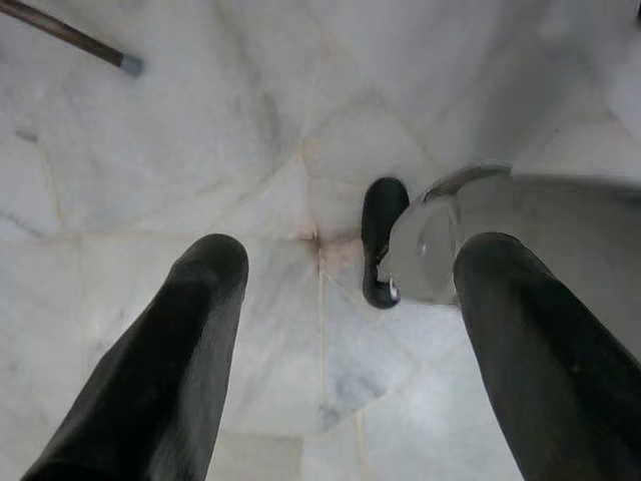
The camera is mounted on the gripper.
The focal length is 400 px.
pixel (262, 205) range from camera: 60.5 centimetres
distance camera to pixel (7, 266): 61.2 centimetres
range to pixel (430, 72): 59.0 centimetres
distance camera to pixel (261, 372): 62.4 centimetres
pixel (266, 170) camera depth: 60.1 centimetres
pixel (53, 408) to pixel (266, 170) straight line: 51.7 centimetres
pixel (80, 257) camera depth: 61.3 centimetres
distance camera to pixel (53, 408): 63.6 centimetres
